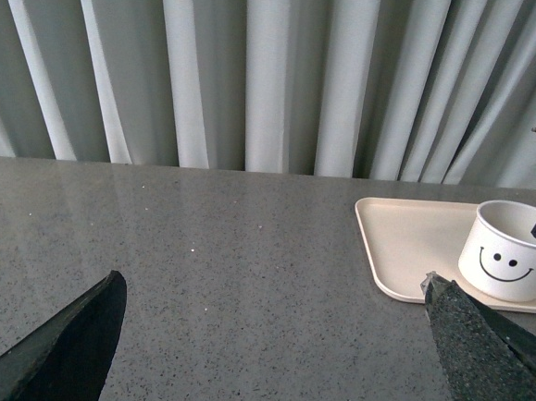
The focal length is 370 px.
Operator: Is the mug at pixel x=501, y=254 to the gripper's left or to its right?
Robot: Right, judging by the image.
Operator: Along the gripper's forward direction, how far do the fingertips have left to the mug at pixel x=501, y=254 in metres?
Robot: Estimated 0.239 metres.
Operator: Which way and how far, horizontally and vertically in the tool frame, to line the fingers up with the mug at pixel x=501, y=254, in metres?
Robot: Shift 0.275 metres right and 0.172 metres down.
